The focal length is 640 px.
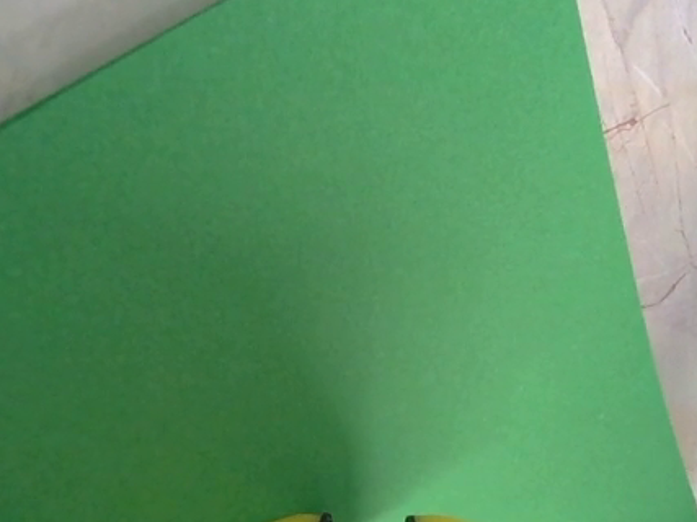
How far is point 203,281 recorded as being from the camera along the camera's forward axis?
7.4cm

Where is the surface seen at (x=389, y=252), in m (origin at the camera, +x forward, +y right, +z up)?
(0.088, 0.006, 0.001)

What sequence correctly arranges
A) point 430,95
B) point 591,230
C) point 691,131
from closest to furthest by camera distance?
point 430,95 → point 591,230 → point 691,131

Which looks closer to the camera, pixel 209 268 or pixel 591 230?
pixel 209 268

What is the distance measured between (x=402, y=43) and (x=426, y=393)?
2.00 inches

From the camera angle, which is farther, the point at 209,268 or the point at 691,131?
the point at 691,131

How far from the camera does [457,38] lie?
0.089m

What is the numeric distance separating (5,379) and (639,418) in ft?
0.393

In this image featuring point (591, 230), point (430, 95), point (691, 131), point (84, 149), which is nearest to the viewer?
point (84, 149)

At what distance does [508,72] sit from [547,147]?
1.4 cm

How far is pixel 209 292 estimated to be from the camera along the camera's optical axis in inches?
2.96

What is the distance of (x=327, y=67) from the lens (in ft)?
0.257

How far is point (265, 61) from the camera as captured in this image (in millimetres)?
74

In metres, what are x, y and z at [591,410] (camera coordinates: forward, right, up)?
(0.122, 0.047, -0.029)

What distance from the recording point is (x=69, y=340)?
6.7cm

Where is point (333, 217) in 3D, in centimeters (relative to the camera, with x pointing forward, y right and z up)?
(8.2, -0.2, 0.5)

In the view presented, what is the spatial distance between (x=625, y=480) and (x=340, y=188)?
0.100 m

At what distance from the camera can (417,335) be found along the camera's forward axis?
0.095 m

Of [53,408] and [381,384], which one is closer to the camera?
[53,408]

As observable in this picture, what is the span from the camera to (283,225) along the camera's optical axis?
7.9 centimetres

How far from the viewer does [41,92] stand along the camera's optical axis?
6.2 centimetres

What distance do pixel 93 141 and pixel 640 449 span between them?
0.413ft
